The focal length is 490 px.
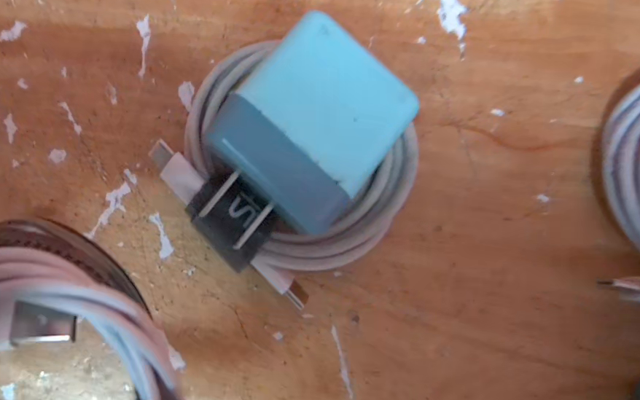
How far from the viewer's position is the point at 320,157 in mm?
136

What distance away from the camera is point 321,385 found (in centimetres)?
16.6

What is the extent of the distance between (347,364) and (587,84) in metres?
0.109

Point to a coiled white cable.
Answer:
(82, 330)

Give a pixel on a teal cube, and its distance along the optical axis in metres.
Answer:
[310,125], 0.136 metres

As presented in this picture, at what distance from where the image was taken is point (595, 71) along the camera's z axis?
183mm

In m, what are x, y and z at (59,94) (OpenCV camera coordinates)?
(-0.094, -0.036, 0.159)

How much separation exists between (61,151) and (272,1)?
9.1cm

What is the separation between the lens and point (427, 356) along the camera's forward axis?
0.171 m

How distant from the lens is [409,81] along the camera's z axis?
0.578 feet

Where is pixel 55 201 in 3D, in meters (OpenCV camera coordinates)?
(-0.093, 0.001, 0.157)

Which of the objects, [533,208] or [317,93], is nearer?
[317,93]

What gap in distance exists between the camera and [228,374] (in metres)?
0.162

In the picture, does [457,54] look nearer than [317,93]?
No

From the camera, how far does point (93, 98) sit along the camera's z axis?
6.33 inches

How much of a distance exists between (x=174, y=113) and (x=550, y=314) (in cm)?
12.8

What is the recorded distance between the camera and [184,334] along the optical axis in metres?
0.161

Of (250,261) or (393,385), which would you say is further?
(393,385)

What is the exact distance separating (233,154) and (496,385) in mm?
102
